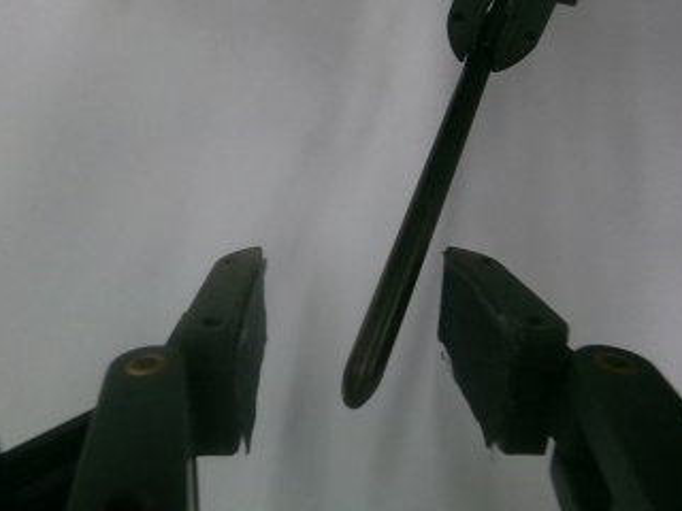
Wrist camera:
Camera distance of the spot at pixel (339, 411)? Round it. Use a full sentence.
From where the picture was taken, the spot at pixel (339, 411) is about 15 cm away.
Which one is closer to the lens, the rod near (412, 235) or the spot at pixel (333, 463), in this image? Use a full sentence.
Depth-wise, of the rod near (412, 235) and the spot at pixel (333, 463), the nearer is the rod near (412, 235).
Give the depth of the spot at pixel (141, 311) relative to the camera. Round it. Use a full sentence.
The spot at pixel (141, 311) has a depth from the camera of 15 cm.
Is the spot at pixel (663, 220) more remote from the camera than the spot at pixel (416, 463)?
Yes.
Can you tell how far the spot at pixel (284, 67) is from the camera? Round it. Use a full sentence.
As far as I can tell, the spot at pixel (284, 67) is 19 cm from the camera.
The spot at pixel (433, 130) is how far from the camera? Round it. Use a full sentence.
From where the picture was taken, the spot at pixel (433, 130) is about 19 cm away.
